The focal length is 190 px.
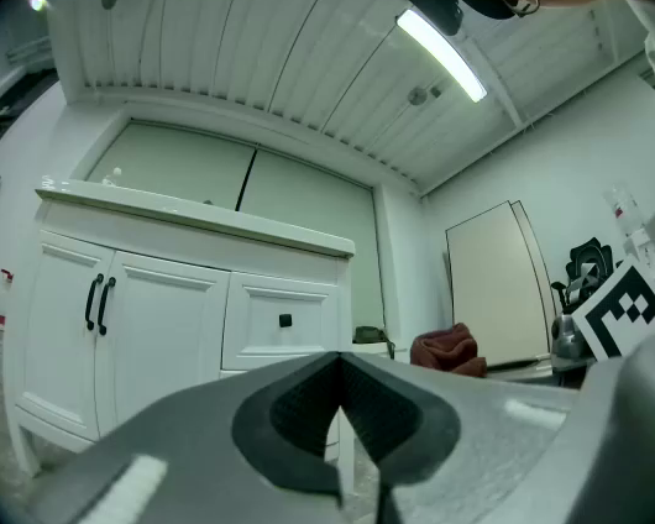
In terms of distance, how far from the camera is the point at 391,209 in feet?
8.11

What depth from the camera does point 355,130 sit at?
211.4cm

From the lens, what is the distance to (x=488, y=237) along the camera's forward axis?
1.68 meters

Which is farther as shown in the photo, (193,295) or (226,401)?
(193,295)

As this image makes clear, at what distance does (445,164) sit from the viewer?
94.88 inches

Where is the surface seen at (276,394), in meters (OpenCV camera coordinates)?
(-0.020, 0.051, 0.062)

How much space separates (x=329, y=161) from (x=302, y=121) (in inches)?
24.84

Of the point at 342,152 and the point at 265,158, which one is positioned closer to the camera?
the point at 265,158

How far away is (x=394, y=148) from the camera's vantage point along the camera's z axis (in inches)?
91.02

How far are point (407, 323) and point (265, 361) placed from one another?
1.93 meters

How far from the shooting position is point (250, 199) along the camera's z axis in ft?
5.90

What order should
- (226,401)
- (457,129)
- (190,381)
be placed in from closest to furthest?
(226,401)
(190,381)
(457,129)

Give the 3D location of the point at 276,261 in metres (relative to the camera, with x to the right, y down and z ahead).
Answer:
(-0.138, -0.001, 0.492)

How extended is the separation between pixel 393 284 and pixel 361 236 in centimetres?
72.4

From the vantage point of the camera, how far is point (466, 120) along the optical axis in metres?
1.67

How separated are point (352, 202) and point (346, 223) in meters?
0.40

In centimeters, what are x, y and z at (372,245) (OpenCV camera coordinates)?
(58.7, -21.8, 237.1)

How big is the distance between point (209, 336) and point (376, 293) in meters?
1.98

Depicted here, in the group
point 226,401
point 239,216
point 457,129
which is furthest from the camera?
point 457,129

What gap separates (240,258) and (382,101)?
2.38 meters

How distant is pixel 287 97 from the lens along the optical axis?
171.8cm

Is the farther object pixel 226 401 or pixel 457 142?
pixel 457 142

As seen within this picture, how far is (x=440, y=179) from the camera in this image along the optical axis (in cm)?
257.5
